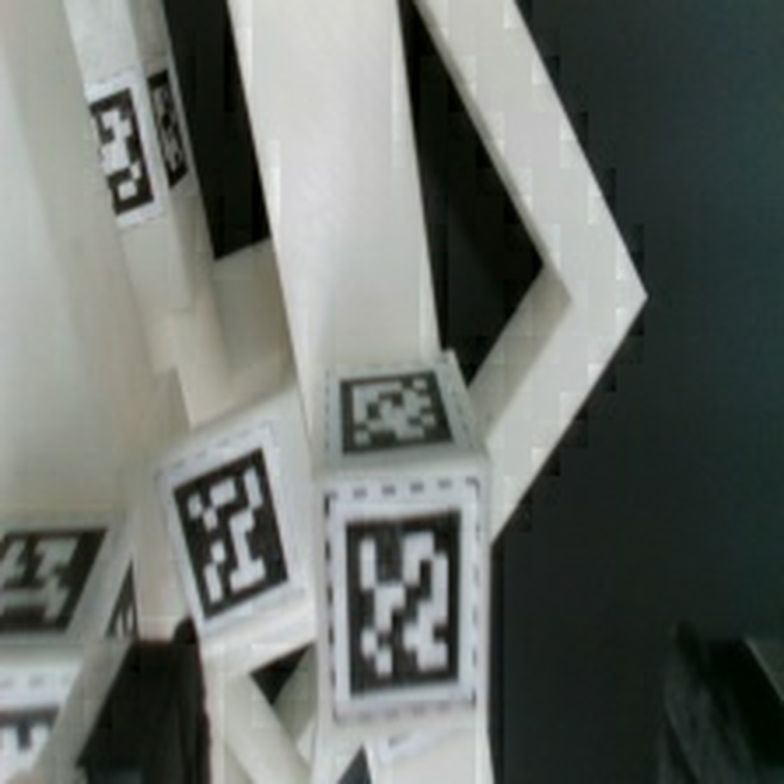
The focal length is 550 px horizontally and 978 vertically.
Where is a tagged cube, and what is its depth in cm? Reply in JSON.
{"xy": [404, 477], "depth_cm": 8.3}
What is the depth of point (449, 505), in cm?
8.4
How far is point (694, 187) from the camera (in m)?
0.21
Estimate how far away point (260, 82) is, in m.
0.10
